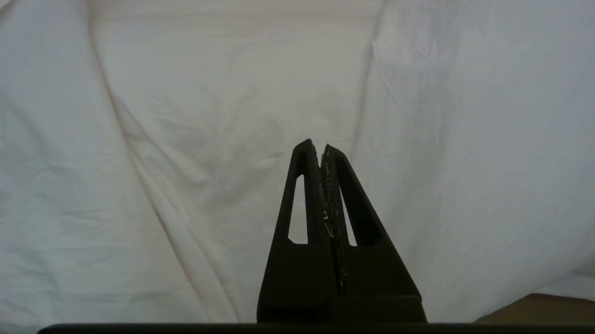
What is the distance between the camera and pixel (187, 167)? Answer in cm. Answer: approx. 33.1 centimeters
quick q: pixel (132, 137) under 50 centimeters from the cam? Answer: yes
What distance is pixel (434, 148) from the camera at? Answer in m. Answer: approx. 0.284 meters
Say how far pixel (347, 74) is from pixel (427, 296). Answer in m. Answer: approx. 0.232 meters
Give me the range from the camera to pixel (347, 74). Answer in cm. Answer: approx. 32.2 centimeters
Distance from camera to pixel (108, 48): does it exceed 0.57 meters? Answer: no
